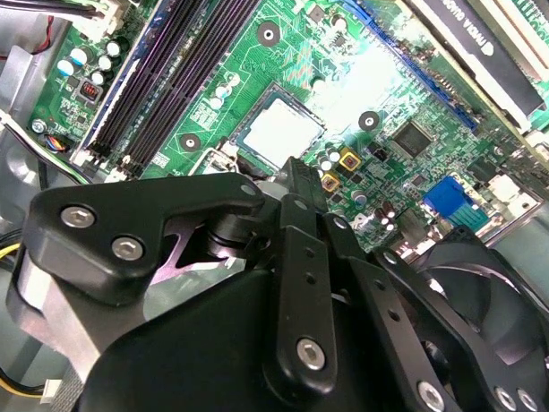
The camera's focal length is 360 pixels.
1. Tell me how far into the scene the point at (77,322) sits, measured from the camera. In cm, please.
It's roughly 6.6 centimetres from the lens.
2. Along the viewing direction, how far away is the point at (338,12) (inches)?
It's 6.9 inches away.
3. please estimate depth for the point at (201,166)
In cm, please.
About 21.7 centimetres.
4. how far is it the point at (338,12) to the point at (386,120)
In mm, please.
My estimate is 66 millimetres.
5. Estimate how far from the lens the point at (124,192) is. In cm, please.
Somewhere near 8.6 centimetres.
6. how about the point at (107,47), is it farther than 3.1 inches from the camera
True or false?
true
